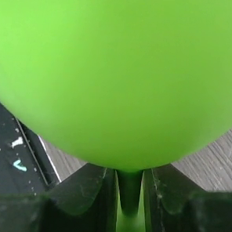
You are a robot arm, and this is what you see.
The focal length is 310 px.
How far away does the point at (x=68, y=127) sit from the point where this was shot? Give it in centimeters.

Roughly 6.9 centimeters

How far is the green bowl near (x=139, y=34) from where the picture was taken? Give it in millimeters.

Roughly 50 millimeters

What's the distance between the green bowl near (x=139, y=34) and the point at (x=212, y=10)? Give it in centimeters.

Roughly 1.2 centimeters

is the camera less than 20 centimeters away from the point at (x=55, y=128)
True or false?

True

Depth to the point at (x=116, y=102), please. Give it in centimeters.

Roughly 6.1 centimeters

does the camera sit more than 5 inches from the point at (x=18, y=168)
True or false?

True

